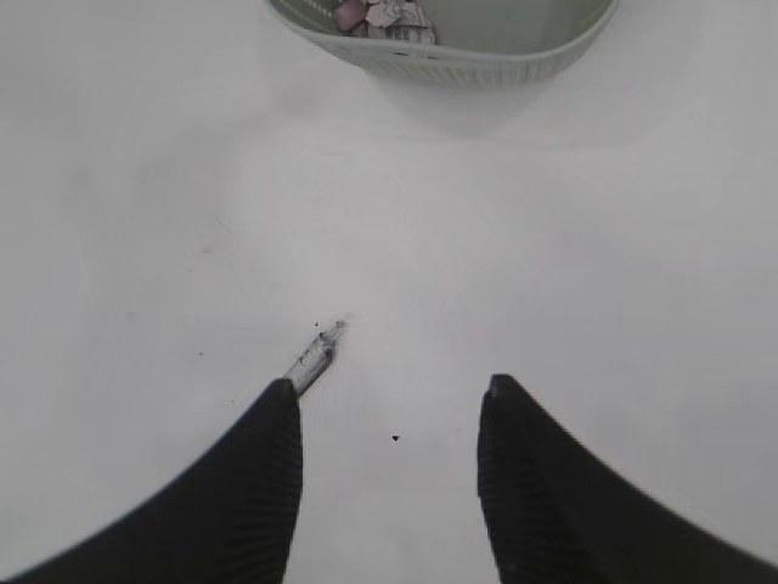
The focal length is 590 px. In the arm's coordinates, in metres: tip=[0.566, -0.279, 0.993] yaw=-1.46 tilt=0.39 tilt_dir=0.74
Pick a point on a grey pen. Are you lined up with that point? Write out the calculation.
Grey pen: at (311, 364)
Spot straight below the gripper: (467, 273)
Offset right in the picture ≈ -0.085 m
Offset up in the picture ≈ -0.052 m
Picture right, in the arm's axes = (cos(yaw), sin(yaw)) = (cos(-1.46), sin(-1.46)) = (0.111, -0.994)
Picture up, in the arm's axes = (-sin(yaw), cos(yaw)) = (0.994, 0.111)
Move = offset right · picture right + offset up · picture up = -0.085 · (0.111, -0.994) + (-0.052) · (0.994, 0.111) = (-0.061, 0.079) m
New position = tip + move = (0.566, -0.279) + (-0.061, 0.079) = (0.505, -0.200) m
Length of the move = √((-0.061)² + 0.079²) = 0.100 m
Lined up (within 0.02 m)? 0.100 ≥ 0.02, so no
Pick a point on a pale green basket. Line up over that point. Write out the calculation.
Pale green basket: at (495, 43)
Spot straight below the gripper: (467, 273)
Offset right in the picture ≈ 0.011 m
Offset up in the picture ≈ 0.120 m
Picture right, in the arm's axes = (cos(yaw), sin(yaw)) = (cos(-1.46), sin(-1.46)) = (0.111, -0.994)
Picture up, in the arm's axes = (-sin(yaw), cos(yaw)) = (0.994, 0.111)
Move = offset right · picture right + offset up · picture up = 0.011 · (0.111, -0.994) + 0.120 · (0.994, 0.111) = (0.121, 0.002) m
New position = tip + move = (0.566, -0.279) + (0.121, 0.002) = (0.687, -0.277) m
Length of the move = √(0.121² + 0.002²) = 0.121 m
Lined up to begin with (within 0.02 m)? 0.121 ≥ 0.02, so no
